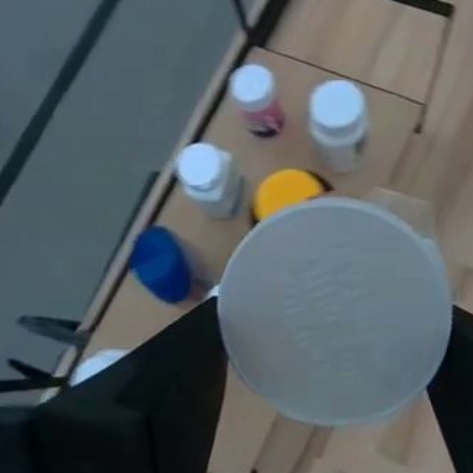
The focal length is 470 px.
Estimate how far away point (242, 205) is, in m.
0.472
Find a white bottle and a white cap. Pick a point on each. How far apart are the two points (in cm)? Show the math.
White bottle: pixel (336, 99), depth ≈ 38.2 cm
White cap: pixel (252, 77), depth ≈ 41.6 cm
Offset in the image plane ≈ 7.7 cm
Depth offset = 41.6 - 38.2 = 3.4 cm
Straight-line distance = sqrt(offset in the image plane^2 + depth offset^2) = sqrt(7.7^2 + 3.4^2) = 8.4 cm
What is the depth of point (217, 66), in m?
1.568
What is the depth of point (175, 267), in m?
0.378
